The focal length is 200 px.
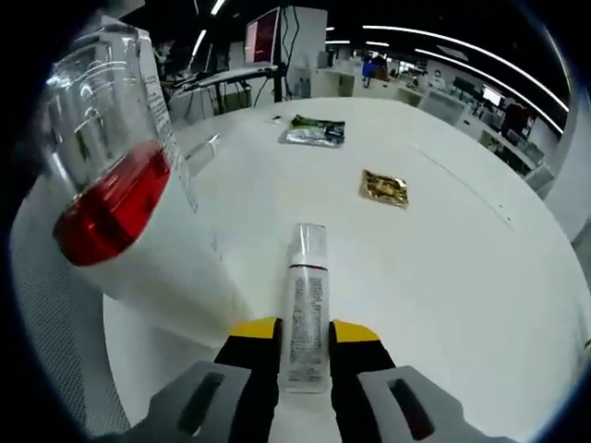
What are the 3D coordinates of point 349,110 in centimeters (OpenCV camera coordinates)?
(12.9, -36.8, 50.8)

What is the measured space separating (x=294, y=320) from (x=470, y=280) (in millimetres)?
191

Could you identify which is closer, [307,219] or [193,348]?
[193,348]

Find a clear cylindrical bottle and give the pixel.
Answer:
(304, 305)

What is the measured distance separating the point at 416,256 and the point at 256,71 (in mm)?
680

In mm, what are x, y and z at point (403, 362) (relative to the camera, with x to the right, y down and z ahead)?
(72, 100, 109)

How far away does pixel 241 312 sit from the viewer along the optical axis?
13.4cm

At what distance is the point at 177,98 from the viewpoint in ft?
3.806

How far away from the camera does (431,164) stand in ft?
1.012

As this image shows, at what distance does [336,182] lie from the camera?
24.5 cm

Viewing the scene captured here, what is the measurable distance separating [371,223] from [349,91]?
12.603 feet

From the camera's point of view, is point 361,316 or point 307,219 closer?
point 361,316

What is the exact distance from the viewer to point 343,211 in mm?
210

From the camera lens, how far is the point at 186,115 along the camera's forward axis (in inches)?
51.43

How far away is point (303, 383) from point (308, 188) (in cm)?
20.3

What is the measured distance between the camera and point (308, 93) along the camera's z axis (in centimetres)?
323.7

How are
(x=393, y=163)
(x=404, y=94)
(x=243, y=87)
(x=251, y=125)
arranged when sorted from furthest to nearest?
(x=404, y=94)
(x=243, y=87)
(x=251, y=125)
(x=393, y=163)

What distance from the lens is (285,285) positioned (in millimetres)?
152
